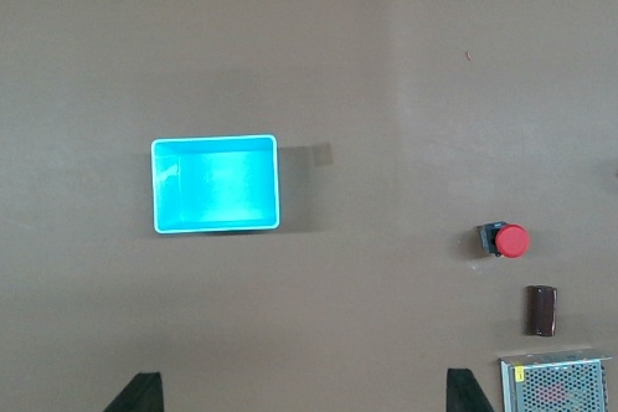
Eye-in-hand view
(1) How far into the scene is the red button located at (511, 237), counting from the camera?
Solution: 55.0 centimeters.
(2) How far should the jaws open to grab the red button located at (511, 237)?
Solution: 3.9 centimeters.
